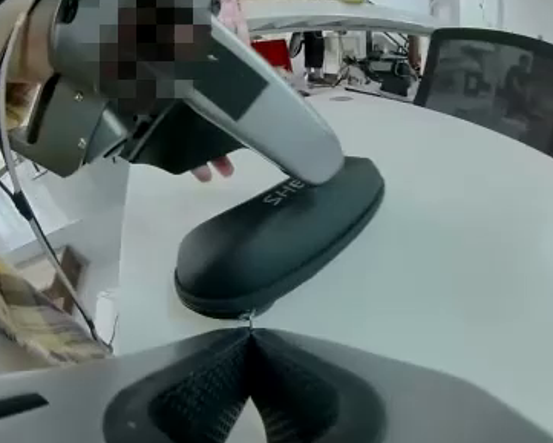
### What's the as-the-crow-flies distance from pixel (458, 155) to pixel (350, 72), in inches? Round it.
approximately 44 in

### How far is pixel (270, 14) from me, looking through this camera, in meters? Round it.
approximately 0.51 m

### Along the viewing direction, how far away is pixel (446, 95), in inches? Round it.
approximately 24 in

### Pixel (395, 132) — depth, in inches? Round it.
approximately 14 in

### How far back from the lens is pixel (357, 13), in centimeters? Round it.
approximately 60 cm

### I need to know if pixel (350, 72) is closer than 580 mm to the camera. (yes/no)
no

